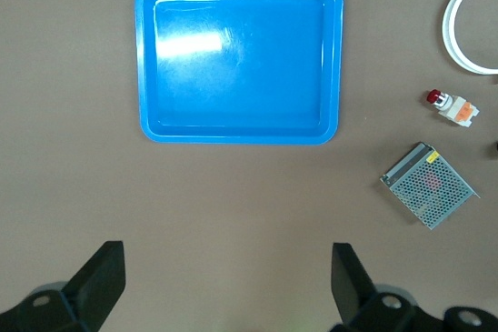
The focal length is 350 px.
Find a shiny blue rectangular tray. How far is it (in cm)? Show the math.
Position in the image: (240, 55)
Edges: (137, 61), (340, 61)
Size in pixels = 340 - 137 = 203 px
True size ≈ 33.1 cm
Depth = focal length × true size / size in pixels = 350 × 33.1 / 203 = 57.1 cm
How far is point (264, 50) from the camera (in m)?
0.595
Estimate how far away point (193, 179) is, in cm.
63.5
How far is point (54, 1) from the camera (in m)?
0.590
